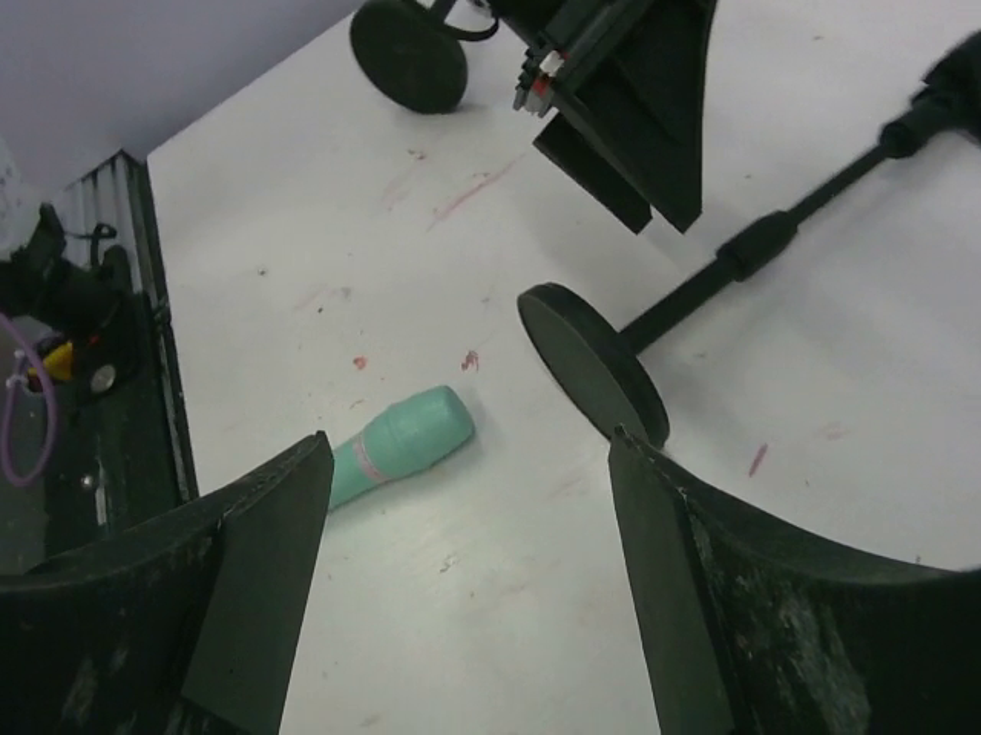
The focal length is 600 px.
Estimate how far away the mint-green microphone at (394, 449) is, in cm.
37.3
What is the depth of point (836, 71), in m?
0.427
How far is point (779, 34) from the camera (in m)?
0.462
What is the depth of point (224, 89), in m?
0.766
